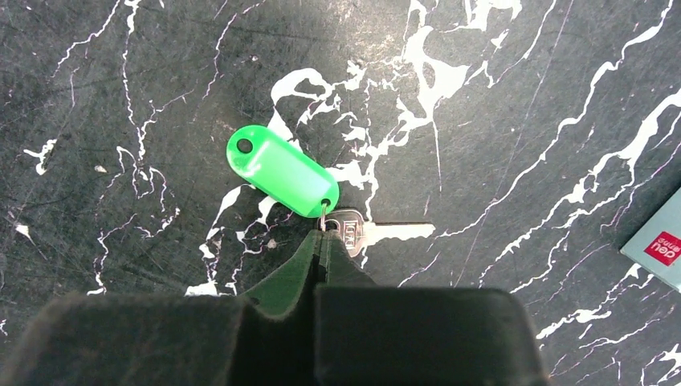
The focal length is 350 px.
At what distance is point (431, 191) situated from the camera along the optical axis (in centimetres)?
15.2

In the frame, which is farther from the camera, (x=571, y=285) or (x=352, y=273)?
(x=571, y=285)

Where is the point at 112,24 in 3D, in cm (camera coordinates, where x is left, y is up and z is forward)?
(7.6, 5.7, 11.4)

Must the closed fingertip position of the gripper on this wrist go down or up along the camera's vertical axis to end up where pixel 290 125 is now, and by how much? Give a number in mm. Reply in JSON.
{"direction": "up", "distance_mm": 45}

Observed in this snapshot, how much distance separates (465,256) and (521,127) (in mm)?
64

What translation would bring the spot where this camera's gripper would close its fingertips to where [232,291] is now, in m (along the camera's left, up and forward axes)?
(0.042, -0.026, 0.012)

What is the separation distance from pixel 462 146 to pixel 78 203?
0.513ft

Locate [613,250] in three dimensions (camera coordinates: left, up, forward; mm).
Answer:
(-141, -28, 178)

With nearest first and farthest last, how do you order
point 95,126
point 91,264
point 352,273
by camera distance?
point 352,273 < point 95,126 < point 91,264

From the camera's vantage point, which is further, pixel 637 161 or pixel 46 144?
pixel 637 161

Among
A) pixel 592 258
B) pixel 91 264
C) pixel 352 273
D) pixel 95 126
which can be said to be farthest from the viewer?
pixel 592 258

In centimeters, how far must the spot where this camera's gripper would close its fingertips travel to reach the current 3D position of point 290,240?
1.5

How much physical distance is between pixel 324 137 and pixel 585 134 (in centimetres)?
11.3

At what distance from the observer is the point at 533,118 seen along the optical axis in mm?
144

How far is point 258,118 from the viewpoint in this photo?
13.1 centimetres

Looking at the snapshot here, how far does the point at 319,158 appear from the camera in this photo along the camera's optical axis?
0.460 ft

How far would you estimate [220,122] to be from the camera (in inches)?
5.12

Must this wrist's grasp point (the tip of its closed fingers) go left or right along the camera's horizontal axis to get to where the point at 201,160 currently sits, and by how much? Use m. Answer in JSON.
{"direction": "left", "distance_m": 0.046}

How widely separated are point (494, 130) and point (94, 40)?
151 millimetres

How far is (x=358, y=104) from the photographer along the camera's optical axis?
5.25 inches

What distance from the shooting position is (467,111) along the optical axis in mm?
139

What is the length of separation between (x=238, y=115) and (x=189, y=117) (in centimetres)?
1.8

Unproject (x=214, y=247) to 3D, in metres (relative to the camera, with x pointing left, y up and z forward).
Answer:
(0.055, -0.022, 0.151)

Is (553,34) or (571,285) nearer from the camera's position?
(553,34)

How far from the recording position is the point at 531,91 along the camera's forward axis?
5.47 inches

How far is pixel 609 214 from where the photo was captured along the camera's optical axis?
0.551 feet

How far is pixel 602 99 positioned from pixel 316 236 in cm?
13.2
